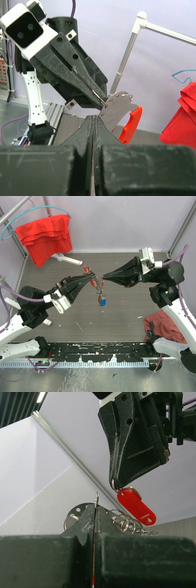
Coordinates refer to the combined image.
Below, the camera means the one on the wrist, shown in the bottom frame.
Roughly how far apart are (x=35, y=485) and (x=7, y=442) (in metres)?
0.247

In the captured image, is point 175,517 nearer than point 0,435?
No

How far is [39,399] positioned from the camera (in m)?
3.045

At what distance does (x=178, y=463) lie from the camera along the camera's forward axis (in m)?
0.705

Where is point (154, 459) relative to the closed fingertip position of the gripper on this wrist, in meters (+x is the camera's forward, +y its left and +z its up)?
(0.051, -0.075, 0.056)

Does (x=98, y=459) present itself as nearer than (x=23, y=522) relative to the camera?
No

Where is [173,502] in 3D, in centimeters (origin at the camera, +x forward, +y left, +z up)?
(83.2, -39.4, -6.5)

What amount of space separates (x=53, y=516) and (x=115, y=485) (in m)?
0.667

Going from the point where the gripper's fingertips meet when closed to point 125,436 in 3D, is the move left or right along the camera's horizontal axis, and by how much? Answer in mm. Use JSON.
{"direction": "right", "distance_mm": 34}

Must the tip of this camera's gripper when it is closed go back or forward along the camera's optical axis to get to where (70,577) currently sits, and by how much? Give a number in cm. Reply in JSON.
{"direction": "back", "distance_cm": 11.6}

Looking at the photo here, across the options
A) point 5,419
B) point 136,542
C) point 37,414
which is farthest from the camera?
point 5,419

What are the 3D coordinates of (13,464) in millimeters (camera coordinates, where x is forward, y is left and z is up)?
(741, 395, 118)

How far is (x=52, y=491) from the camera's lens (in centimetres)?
81.2

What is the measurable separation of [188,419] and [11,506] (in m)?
0.690

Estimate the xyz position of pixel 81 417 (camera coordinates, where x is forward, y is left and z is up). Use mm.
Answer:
(803, 86, 365)

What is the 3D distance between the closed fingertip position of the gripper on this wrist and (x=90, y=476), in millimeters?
842

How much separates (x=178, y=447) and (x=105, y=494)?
0.495m

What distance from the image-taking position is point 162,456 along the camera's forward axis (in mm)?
198

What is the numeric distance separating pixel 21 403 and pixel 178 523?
3.212 meters

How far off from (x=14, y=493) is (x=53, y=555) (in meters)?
0.760

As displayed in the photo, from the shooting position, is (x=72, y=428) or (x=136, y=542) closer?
(x=136, y=542)

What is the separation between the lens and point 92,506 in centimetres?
13.7

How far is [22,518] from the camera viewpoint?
2.243ft

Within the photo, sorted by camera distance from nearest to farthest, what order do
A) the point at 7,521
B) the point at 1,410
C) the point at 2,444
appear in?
the point at 7,521
the point at 2,444
the point at 1,410

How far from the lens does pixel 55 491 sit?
0.822 metres

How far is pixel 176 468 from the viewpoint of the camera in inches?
28.57

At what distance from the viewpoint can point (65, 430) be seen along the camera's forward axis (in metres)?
0.900
